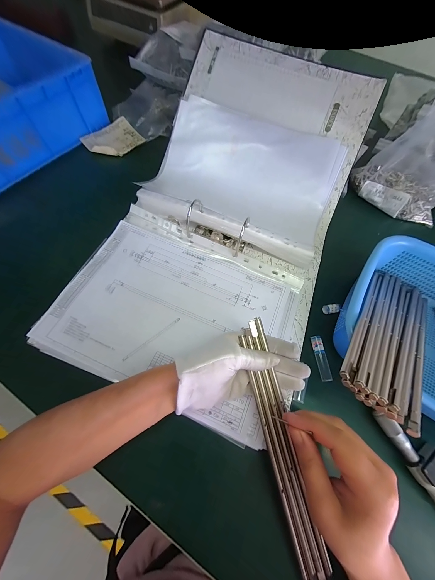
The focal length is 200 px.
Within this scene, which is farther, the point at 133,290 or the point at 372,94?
the point at 372,94

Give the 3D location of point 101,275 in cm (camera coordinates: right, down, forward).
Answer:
(-17.1, -2.1, 30.1)

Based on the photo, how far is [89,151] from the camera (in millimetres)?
412

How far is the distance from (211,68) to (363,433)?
65.2 centimetres

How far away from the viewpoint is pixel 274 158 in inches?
14.76

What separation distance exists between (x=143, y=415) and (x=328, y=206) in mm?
428

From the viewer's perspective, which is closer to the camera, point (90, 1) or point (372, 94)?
point (372, 94)

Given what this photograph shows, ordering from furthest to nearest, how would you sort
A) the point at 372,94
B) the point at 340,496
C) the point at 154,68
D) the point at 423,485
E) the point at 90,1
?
the point at 90,1 > the point at 154,68 > the point at 372,94 > the point at 423,485 > the point at 340,496

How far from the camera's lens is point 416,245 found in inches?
11.10

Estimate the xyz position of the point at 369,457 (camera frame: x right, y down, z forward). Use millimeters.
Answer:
(118, 130, 159)

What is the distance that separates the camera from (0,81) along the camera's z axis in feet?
1.461

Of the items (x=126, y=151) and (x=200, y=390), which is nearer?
(x=200, y=390)

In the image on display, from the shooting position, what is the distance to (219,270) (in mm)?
322

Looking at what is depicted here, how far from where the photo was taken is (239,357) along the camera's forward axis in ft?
0.676

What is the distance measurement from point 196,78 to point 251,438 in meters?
0.592

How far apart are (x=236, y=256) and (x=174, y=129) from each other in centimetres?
27.3

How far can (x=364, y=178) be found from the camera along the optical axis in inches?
15.63

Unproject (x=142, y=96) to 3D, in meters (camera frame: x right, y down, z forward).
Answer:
(-0.174, -0.446, 0.470)

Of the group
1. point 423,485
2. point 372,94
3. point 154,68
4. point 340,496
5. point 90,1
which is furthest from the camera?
point 90,1

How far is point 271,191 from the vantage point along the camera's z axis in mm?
373

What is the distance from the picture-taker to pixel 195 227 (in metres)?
0.361

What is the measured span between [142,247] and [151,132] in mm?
295

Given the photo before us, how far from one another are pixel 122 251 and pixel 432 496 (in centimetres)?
48.2
